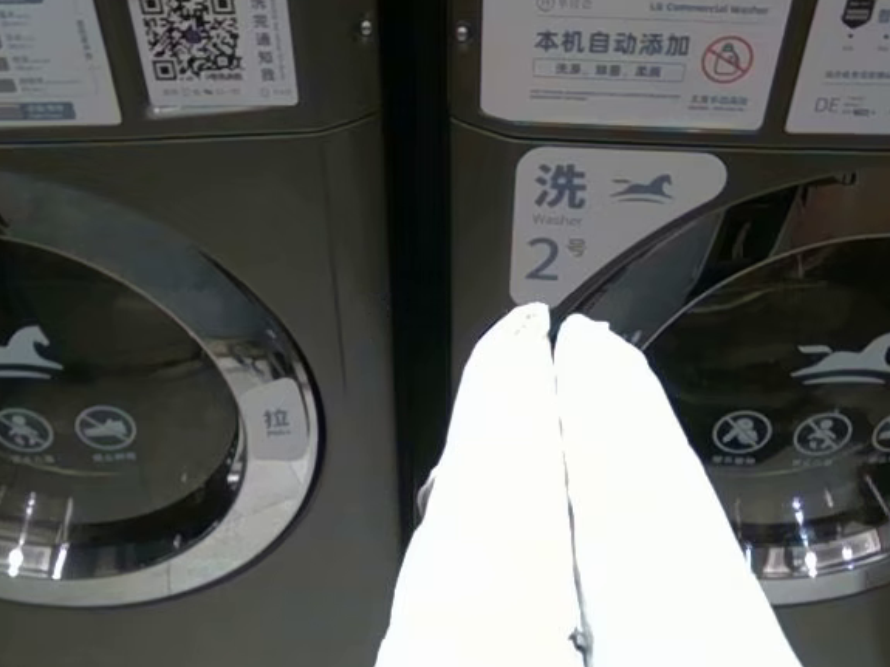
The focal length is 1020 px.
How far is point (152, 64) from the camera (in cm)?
67.2
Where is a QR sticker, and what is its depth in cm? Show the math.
Pixel: (214, 30)
Endpoints: (139, 46), (291, 42)
Size in pixels = √((291 − 139)² + (46 − 42)²) = 152 px
Physical size ≈ 9.8 cm
Depth = focal length × physical size / size in pixels = 1020 × 9.8 / 152 = 65.8 cm
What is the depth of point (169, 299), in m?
0.828
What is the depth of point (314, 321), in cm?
85.4
